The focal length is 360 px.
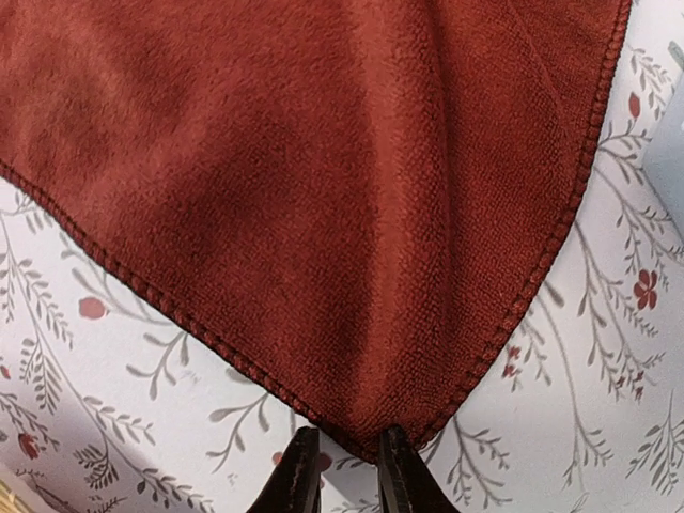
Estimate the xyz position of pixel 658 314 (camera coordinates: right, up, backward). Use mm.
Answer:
(112, -22, -95)

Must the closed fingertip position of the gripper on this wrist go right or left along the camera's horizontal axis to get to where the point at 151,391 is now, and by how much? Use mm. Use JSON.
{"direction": "left", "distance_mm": 59}

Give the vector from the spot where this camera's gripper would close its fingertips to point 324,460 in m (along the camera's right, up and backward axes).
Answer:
(-0.007, -0.008, -0.002)

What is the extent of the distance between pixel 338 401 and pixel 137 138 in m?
0.09

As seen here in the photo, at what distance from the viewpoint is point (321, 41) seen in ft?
0.29

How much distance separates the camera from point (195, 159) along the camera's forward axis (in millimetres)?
87

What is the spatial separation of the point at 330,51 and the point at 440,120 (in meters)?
0.04

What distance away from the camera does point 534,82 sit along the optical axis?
8.6 cm

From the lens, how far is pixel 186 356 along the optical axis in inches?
3.64

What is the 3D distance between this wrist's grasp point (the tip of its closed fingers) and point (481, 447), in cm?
4.2

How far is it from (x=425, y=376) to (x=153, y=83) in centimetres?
11.1

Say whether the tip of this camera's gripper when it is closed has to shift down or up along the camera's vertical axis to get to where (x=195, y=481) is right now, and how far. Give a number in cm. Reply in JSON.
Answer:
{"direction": "down", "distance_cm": 2.1}

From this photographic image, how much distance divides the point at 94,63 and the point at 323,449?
137 millimetres

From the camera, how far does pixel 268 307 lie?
0.297 feet

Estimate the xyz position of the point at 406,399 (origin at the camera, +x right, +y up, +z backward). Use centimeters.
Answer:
(1.7, -3.8, -9.0)

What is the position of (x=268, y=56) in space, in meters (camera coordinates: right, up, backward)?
(-0.020, 0.054, -0.088)

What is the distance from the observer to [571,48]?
8.7 centimetres

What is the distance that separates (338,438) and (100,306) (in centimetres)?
7.9

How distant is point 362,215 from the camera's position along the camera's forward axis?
0.297 ft

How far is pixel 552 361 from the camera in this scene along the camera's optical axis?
94mm

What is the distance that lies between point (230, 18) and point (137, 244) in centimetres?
6.9

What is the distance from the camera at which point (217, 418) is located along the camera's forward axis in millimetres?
94
